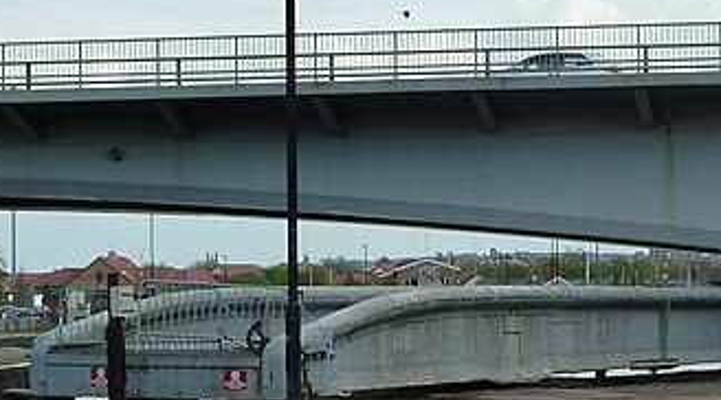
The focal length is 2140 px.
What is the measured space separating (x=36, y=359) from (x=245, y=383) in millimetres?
4574

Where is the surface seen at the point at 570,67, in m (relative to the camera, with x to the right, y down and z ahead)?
(3.88, -2.46, 39.63)

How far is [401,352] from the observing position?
41.6 meters

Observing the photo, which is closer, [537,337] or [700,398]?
[700,398]

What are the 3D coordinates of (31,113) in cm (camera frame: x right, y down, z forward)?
(-652, -172, 4259)

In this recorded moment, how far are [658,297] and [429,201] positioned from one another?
516 inches

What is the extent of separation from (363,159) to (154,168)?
4.34 meters

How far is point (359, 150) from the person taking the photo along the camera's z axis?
41559mm

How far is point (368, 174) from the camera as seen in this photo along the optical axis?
136 ft

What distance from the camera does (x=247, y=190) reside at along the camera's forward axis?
4223cm

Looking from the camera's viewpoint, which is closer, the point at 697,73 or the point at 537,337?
the point at 697,73

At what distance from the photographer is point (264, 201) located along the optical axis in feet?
139

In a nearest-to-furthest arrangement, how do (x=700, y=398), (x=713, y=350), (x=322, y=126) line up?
1. (x=700, y=398)
2. (x=322, y=126)
3. (x=713, y=350)

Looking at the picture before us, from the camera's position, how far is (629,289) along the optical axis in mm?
52852

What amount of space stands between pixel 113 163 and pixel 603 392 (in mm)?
10948

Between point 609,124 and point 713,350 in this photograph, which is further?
point 713,350

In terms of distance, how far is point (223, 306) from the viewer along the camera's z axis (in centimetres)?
4059

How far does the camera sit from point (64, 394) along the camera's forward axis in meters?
37.9

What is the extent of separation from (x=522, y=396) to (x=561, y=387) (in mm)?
6105

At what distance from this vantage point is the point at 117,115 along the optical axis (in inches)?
1676

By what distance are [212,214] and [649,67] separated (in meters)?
12.7

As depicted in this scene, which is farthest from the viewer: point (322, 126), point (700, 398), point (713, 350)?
point (713, 350)

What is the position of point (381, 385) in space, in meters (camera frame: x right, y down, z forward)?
(0.39, 3.50, 40.48)
